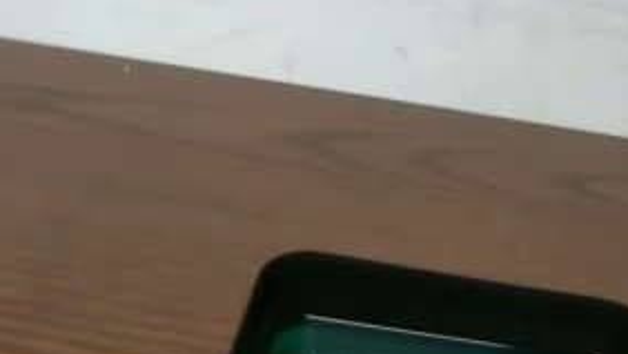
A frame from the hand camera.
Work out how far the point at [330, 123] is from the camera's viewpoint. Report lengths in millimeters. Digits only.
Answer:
561
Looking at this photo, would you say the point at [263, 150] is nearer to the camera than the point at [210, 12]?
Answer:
yes
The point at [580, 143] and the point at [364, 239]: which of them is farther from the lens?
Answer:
point at [580, 143]
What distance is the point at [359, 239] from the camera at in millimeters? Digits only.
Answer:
429
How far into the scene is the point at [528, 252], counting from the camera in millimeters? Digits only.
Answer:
433
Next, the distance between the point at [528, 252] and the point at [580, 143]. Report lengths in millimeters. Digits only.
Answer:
186
